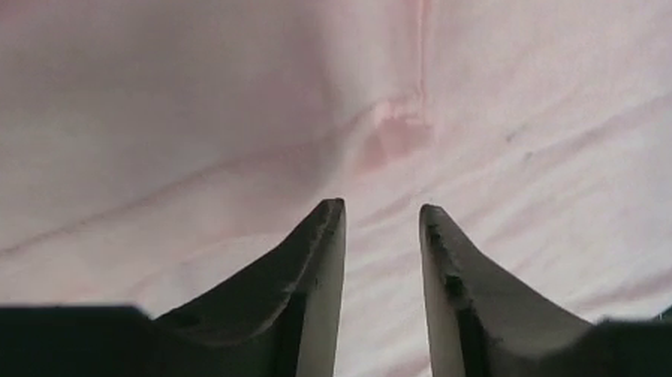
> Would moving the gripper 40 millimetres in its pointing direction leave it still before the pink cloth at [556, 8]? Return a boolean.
true
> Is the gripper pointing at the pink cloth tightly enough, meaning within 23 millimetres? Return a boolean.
false
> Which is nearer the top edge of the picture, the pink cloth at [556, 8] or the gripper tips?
the pink cloth at [556, 8]
